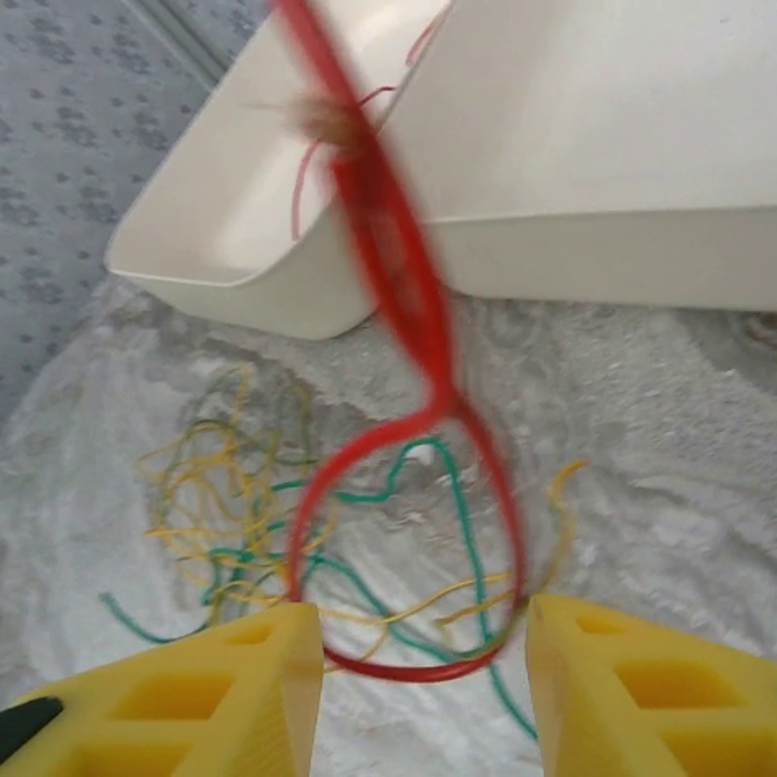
| fingertip-to-white tray seen at (696, 152) distance | 290 millimeters |
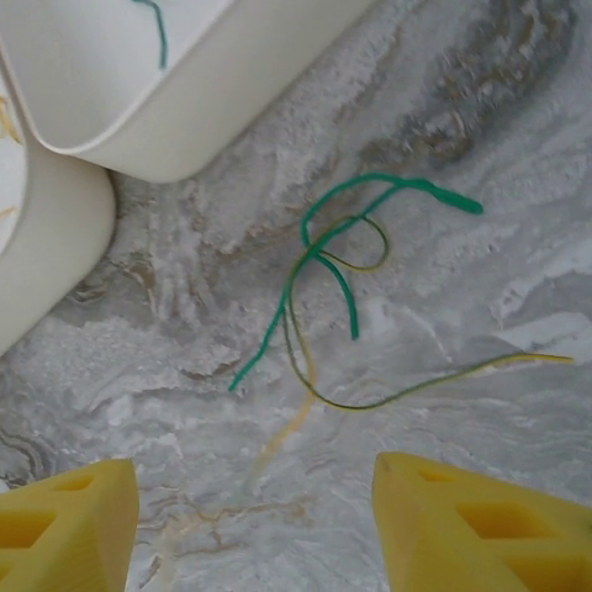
| fingertip-to-white tray seen at (98, 98) distance | 295 millimeters |
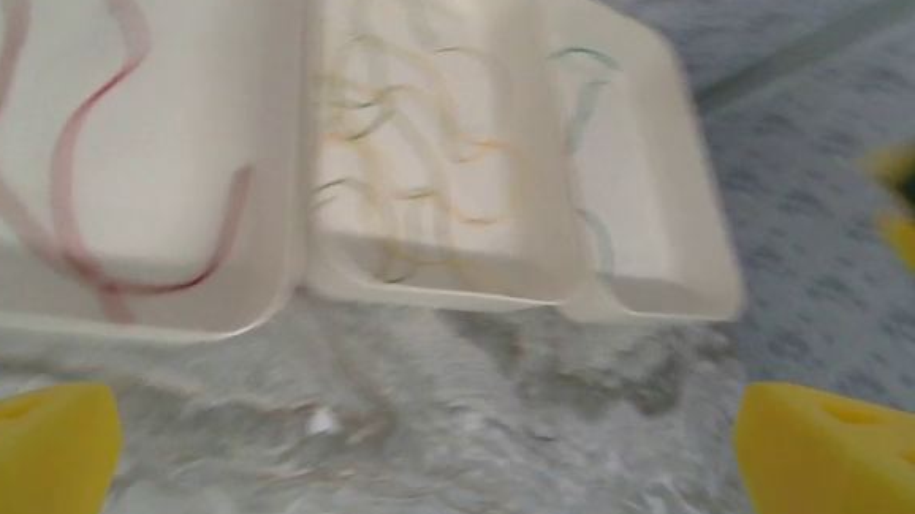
| fingertip-to-white tray seen at (152, 203) distance | 352 millimeters |
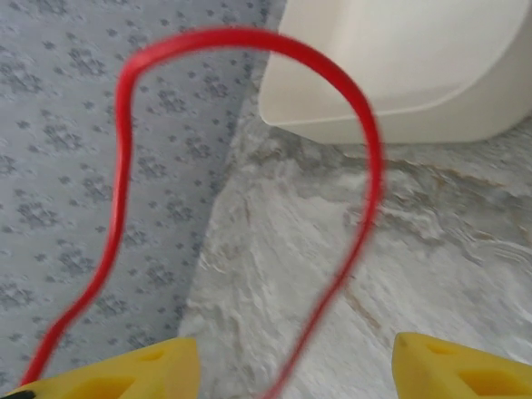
| fingertip-to-white tray seen at (448, 70) distance | 275 millimeters |
